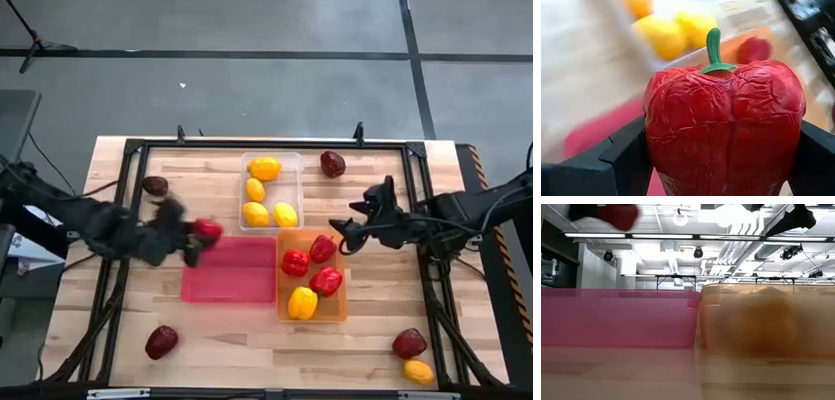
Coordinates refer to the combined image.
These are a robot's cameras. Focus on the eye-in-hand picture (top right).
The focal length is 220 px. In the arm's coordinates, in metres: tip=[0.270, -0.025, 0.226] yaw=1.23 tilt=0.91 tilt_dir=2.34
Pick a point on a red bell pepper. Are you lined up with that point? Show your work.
Red bell pepper: pixel (723, 131)
Where the gripper would land, going straight down: (717, 121)
Offset right in the image ≈ -0.018 m, ignoring height (the point only appears right of the landing spot because of the viewpoint)
Offset up in the image ≈ -0.013 m
Image right, in the arm's axes = (cos(yaw), sin(yaw)) = (cos(1.23), sin(1.23)) = (0.334, 0.942)
Image up, in the arm's axes = (-sin(yaw), cos(yaw)) = (-0.942, 0.334)
Move = offset right · image right + offset up · image up = -0.018 · (0.334, 0.942) + (-0.013) · (-0.942, 0.334) = (0.006, -0.021) m
Goal = tip + move = (0.270, -0.025) + (0.006, -0.021) = (0.276, -0.046) m
Length of the move = √(0.006² + (-0.021)²) = 0.022 m
Lined up (within 0.02 m)? 0.022 ≥ 0.02, so no
